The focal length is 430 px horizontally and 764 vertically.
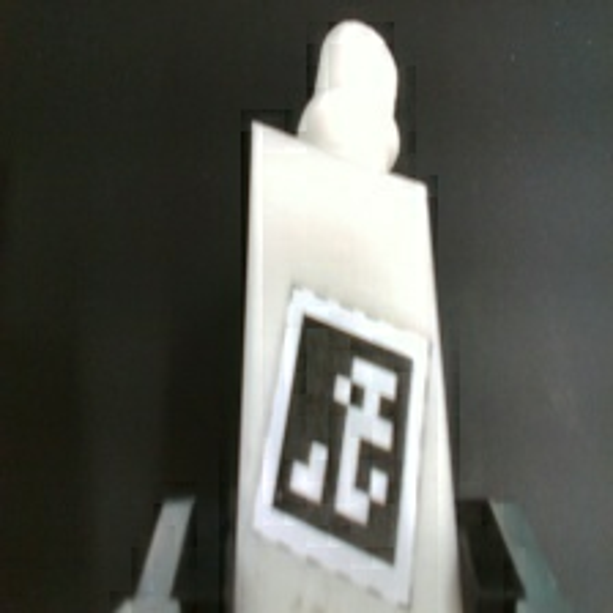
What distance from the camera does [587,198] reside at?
0.133 m

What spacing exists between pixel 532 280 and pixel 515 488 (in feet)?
0.117

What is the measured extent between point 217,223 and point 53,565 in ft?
0.202

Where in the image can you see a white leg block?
[343,329]

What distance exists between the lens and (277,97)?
0.446 ft

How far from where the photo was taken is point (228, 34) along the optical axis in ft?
0.463

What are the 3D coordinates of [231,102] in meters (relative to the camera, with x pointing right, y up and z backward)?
(-0.025, 0.035, -0.135)

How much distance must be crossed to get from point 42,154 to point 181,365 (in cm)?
5.7

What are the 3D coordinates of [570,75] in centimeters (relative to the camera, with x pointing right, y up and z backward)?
(8.7, 4.3, -14.5)

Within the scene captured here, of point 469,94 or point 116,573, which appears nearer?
point 116,573

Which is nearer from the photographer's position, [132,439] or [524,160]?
[132,439]

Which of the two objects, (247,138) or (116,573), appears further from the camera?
(247,138)

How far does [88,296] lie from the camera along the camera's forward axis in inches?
4.56

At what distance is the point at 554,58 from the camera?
14.7cm

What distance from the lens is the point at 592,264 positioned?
12.7cm

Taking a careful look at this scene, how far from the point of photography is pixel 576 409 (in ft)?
0.378

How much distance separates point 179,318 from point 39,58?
0.228 ft

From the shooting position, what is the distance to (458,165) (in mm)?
133
